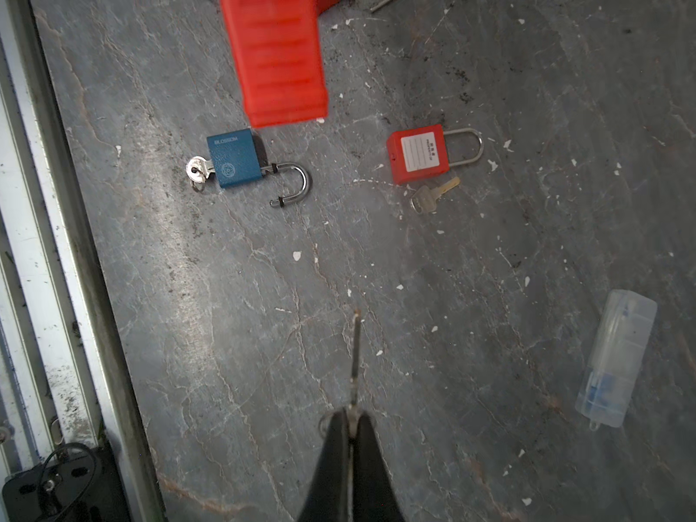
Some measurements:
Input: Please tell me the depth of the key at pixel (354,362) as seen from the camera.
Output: 26.4 cm
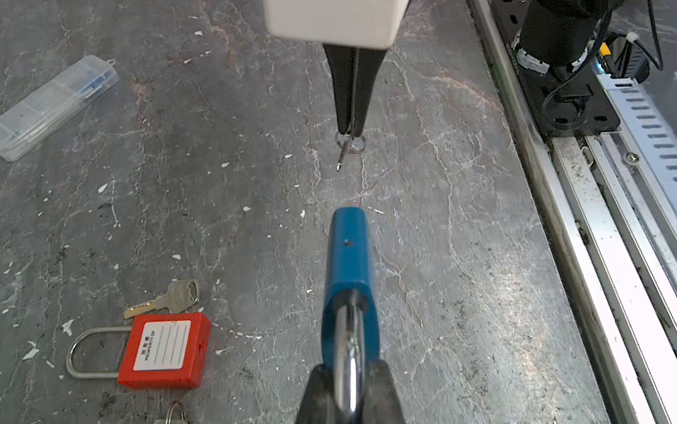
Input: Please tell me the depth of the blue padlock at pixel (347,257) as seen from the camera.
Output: 10.8 cm
